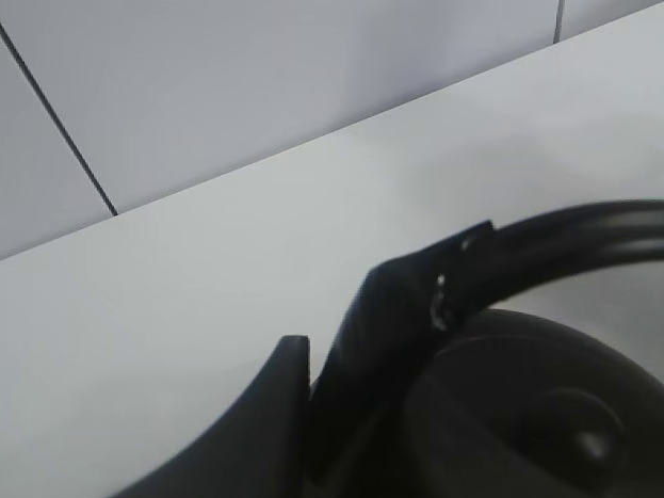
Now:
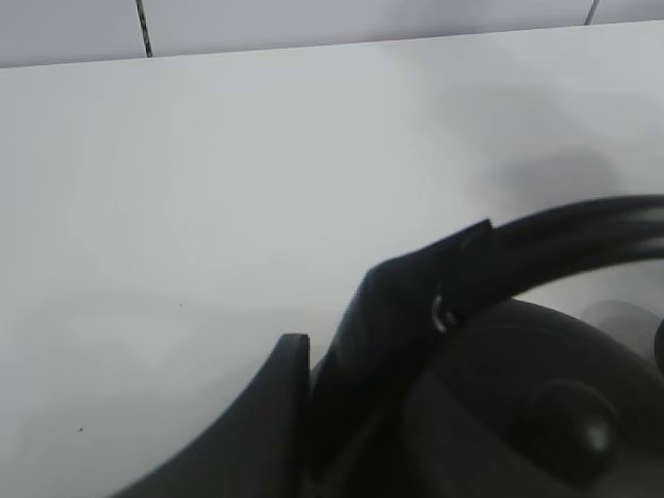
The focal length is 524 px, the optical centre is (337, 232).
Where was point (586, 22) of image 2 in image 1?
[556, 40]
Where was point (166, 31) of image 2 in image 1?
[123, 186]
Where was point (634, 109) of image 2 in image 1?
[629, 132]
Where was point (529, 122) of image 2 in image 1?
[514, 181]
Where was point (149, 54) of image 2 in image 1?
[113, 212]
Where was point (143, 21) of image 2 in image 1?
[97, 186]
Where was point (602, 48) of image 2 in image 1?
[579, 66]
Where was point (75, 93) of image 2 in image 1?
[46, 278]
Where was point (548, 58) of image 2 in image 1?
[522, 96]
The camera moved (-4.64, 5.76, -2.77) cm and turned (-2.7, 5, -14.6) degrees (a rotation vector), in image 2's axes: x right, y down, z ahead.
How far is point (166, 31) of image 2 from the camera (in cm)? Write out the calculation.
In image 1: (123, 186)
Lens distortion: small
Without the rotation = (123, 186) rotated by (2.7, -5, 14.6) degrees = (89, 98)
Parallax in x = 89 − 166 = -77 px
Pixels from centre = 89 − 337 = -248 px
Depth = (focal length × move right − pixels from centre × move ahead) / parallax = (524 × (-4.64) − (-248) × (-2.77)) / (-77) = (-2431.36 − 686.96) / (-77) = -3118.32 / (-77) = 40.5 cm
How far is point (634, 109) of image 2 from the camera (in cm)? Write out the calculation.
In image 1: (629, 132)
Lens distortion: small
Without the rotation = (629, 132) rotated by (2.7, -5, 14.6) degrees = (592, 180)
Parallax in y = 180 − 109 = 71 px
Pixels from centre = 180 − 232 = -52 px
Depth = (focal length × move down − pixels from centre × move ahead) / parallax = (524 × 5.76 − (-52) × (-2.77)) / 71 = (3018.24 − 144.04) / 71 = 2874.2 / 71 = 40.5 cm
